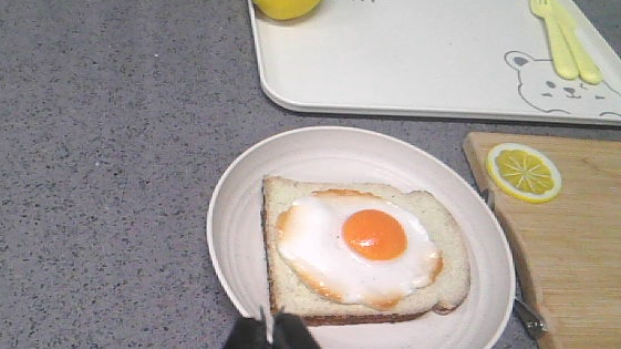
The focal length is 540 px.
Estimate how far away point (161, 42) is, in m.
0.474
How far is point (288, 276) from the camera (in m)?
0.326
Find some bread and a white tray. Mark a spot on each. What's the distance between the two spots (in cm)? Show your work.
Bread: at (290, 296), depth ≈ 31.9 cm
White tray: at (452, 50), depth ≈ 53.5 cm
Offset across the image ≈ 27.0 cm
Depth offset = 53.5 - 31.9 = 21.6 cm
Distance = √(offset across the image² + depth offset²) = √(27.0² + 21.6²) = 34.6 cm
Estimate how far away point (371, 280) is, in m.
0.327
